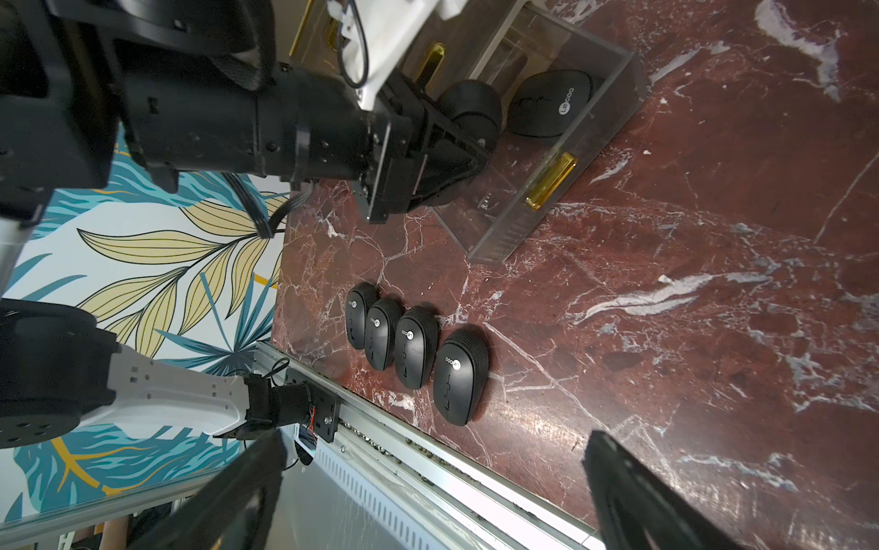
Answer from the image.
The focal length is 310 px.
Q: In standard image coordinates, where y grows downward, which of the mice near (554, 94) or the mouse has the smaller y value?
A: the mice
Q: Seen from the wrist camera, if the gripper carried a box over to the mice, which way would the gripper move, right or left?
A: right
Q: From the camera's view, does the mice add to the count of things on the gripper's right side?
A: yes
